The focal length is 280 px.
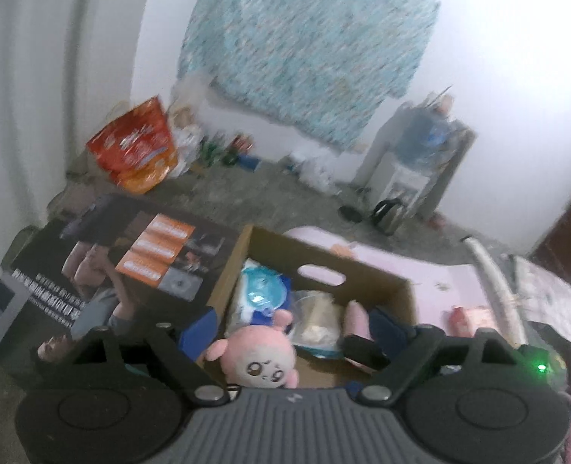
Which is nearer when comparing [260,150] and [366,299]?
[366,299]

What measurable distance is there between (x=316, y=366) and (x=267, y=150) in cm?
159.8

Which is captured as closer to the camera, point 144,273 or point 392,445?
point 392,445

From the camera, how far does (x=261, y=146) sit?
179.2 centimetres

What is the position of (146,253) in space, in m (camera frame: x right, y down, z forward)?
(-0.281, 0.041, 0.522)

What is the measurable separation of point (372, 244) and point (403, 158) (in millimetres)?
596

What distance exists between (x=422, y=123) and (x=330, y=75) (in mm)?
613

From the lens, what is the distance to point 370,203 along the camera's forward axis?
5.810 feet

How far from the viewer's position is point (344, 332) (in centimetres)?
41.5

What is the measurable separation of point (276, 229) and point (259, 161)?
1.951 feet

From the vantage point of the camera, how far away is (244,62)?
1.42 meters

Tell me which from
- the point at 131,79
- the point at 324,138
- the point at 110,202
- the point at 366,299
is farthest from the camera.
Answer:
the point at 324,138

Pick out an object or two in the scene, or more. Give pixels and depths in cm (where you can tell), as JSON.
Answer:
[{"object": "water dispenser", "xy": [416, 164]}, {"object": "large dark printed carton", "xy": [139, 259], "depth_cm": 50.5}, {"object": "open cardboard box", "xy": [367, 270], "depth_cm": 45.2}, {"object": "kettle", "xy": [389, 213], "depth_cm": 159.3}, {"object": "red snack bag", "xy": [135, 149], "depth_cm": 117.2}, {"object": "blue wipes pack", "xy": [260, 293], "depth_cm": 41.4}]

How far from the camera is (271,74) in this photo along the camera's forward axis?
4.827 ft

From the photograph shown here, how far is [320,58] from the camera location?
1408 millimetres

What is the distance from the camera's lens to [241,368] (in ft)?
1.00

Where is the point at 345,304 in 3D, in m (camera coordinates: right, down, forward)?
(0.108, 0.132, 0.494)

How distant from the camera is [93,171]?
1.18 meters
